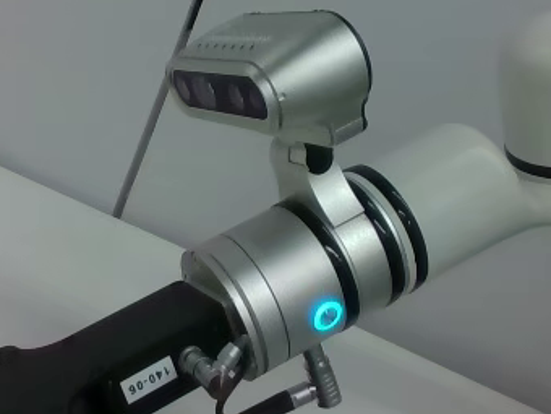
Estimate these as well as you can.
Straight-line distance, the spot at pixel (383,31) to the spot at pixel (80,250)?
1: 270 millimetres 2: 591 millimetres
1
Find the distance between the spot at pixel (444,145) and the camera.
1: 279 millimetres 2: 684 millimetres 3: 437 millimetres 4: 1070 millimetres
3
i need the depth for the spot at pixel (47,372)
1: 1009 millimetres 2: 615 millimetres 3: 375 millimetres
3
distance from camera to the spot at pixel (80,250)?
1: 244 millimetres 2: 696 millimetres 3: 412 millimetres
2
